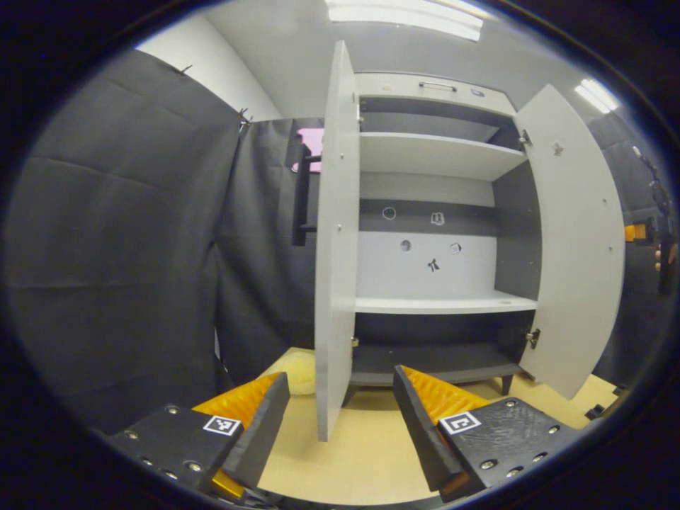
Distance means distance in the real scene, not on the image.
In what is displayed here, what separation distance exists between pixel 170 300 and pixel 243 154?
0.942 meters

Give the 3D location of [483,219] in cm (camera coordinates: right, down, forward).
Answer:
(52.7, -14.9, 70.5)

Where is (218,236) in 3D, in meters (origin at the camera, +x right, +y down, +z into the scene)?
(-0.607, -0.105, 1.015)

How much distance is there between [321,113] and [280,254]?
9.607 ft

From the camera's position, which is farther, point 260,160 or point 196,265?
point 260,160

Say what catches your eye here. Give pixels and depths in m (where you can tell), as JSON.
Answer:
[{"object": "desk", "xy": [367, 453]}, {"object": "shelves", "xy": [438, 303], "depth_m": 0.501}]

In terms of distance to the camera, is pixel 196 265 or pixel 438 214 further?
pixel 196 265

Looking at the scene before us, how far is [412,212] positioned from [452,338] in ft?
1.736

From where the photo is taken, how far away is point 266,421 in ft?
0.268

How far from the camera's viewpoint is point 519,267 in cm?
53.1

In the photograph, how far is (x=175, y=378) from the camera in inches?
24.02

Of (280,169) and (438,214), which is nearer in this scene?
(438,214)

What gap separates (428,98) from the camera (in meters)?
0.458

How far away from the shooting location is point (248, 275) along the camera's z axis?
99.9cm

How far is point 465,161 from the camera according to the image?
569 mm

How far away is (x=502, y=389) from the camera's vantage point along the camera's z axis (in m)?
0.436

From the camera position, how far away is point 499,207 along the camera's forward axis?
2.140 ft

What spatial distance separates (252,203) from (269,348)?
81.8cm
